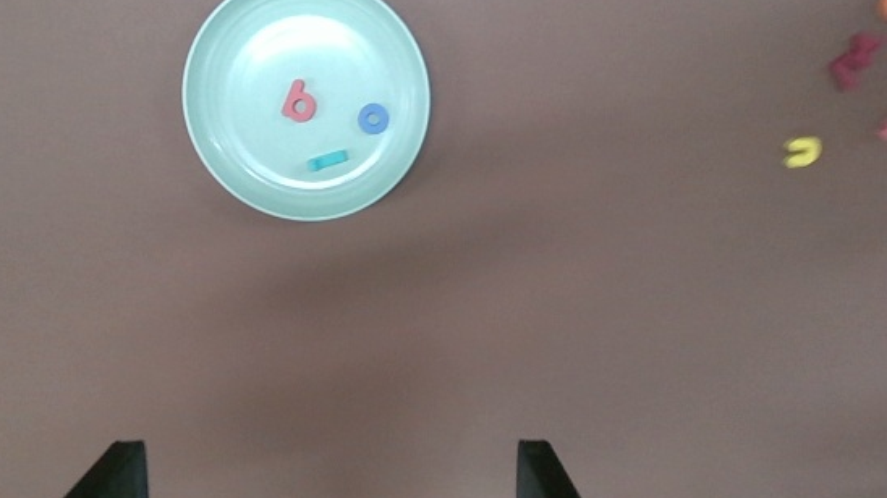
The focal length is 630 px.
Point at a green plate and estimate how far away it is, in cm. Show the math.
Pixel: (220, 138)
Edge pixels: (217, 7), (394, 184)
Size in pixels = √((394 − 217)² + (184 − 7)²) = 250 px
Actual size ≈ 19.7 cm
Depth = focal length × actual size / size in pixels = 630 × 19.7 / 250 = 49.6 cm
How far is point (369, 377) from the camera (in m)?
0.593
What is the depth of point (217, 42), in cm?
49.7
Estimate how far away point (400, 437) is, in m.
0.610
